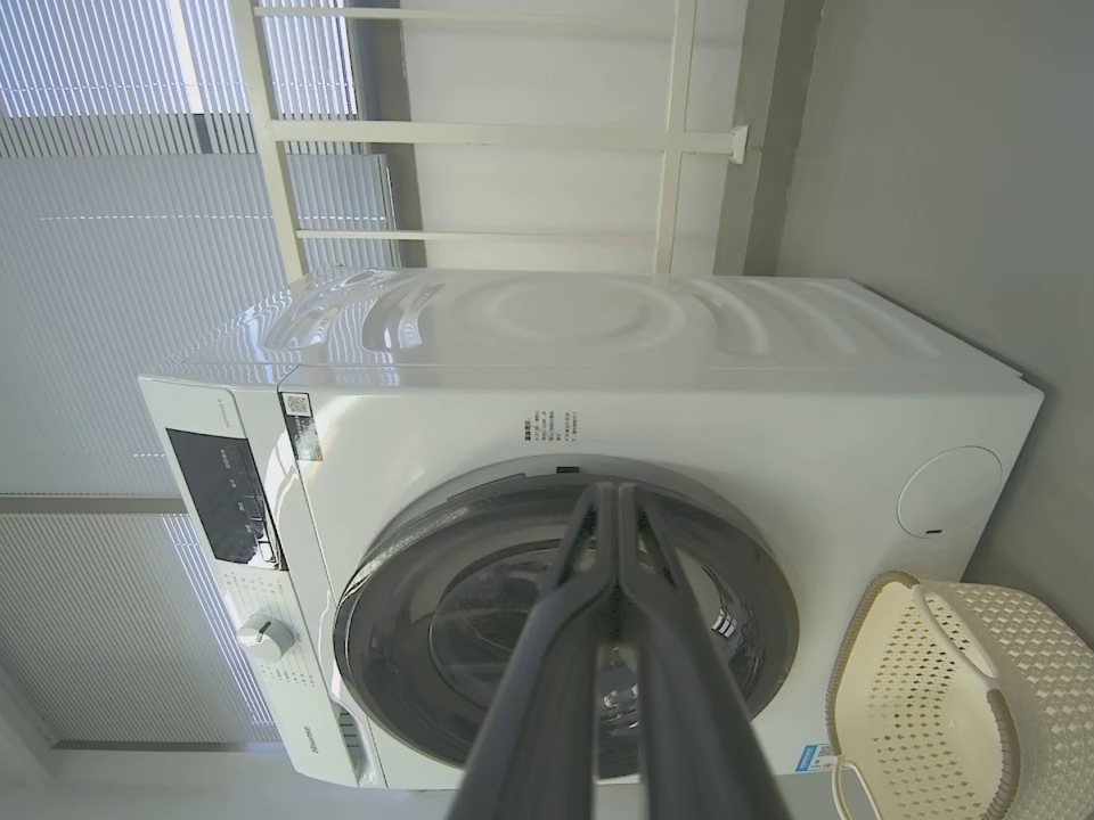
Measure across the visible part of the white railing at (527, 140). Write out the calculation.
Real size ≈ 92.8 cm
Endpoints: (255, 140), (745, 140)
Size in the image = 745 − 255 = 490 px
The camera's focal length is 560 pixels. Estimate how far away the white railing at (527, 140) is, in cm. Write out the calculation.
Distance from the camera = focal length × real size / size in the image = 560 × 92.8 / 490 = 106.1 cm
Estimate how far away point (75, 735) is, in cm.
198.5
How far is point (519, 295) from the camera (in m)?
0.674
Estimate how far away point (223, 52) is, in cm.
110.4
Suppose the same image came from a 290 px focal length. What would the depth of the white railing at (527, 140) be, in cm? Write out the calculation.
Distance from the camera = focal length × real size / size in the image = 290 × 92.8 / 490 = 54.9 cm
